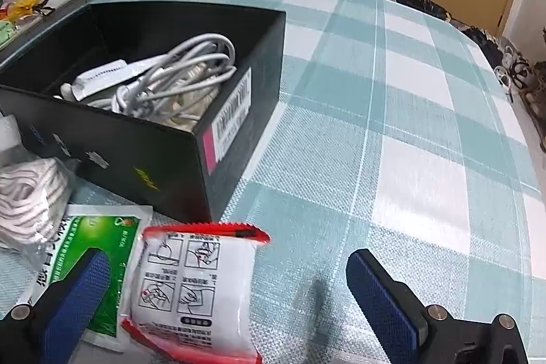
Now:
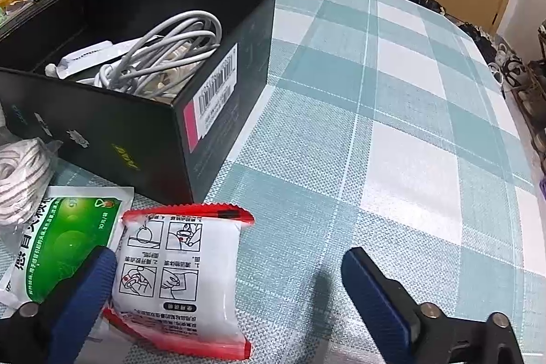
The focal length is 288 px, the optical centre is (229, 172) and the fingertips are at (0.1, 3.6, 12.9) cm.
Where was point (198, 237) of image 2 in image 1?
[216, 255]
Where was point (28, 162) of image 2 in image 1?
[47, 181]
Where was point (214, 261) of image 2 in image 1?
[230, 278]
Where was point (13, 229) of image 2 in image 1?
[37, 248]
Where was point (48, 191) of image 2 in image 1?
[67, 209]
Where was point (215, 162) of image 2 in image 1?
[231, 181]
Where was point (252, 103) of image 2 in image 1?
[265, 122]
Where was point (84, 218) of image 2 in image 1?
[105, 236]
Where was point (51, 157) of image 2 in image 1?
[69, 175]
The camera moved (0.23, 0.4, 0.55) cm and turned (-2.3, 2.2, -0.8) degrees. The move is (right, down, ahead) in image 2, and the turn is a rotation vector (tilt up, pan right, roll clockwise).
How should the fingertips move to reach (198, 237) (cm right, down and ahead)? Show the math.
Same point in image 1: (216, 255)
Lens distortion: small
Without the rotation = (216, 255) rotated by (2.3, -2.2, 0.8) degrees = (204, 243)
Disparity in x = 204 - 198 = 6 px, too small to triangulate
Depth ≈ 11.3 cm
Right of the camera = (x - centre x) × depth / focal length = (198 - 229) × 11.3 / 288 = -1.2 cm
Down from the camera = (y - centre y) × depth / focal length = (237 - 172) × 11.3 / 288 = 2.6 cm
Offset = (right, down, depth) - fingertips = (-1.2, 2.6, 11.3) - (0.1, 3.6, 12.9) = (-1.3, -1.0, -1.6) cm
Is that point where the fingertips would close? maybe
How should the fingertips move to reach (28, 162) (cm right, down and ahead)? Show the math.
Same point in image 1: (47, 181)
Lens distortion: too large to triangulate
Depth ≈ 12.6 cm
Right of the camera ≈ -10.7 cm
Down from the camera ≈ -0.5 cm
Offset = (right, down, depth) - fingertips = (-10.7, -0.5, 12.6) - (0.1, 3.6, 12.9) = (-10.8, -4.1, -0.3) cm
Is that point where the fingertips would close? no
